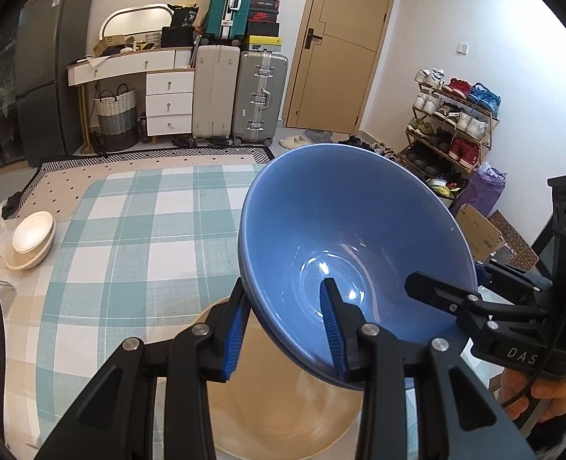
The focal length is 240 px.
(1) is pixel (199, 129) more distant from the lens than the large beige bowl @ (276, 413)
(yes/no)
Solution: yes
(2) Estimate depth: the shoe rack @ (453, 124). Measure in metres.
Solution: 1.409 metres
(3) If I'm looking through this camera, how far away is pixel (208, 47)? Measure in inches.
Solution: 56.0 inches
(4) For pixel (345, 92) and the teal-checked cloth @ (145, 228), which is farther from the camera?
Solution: pixel (345, 92)
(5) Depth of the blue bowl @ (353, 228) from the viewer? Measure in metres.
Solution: 0.214 metres
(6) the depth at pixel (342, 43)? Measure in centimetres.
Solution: 203.4 centimetres
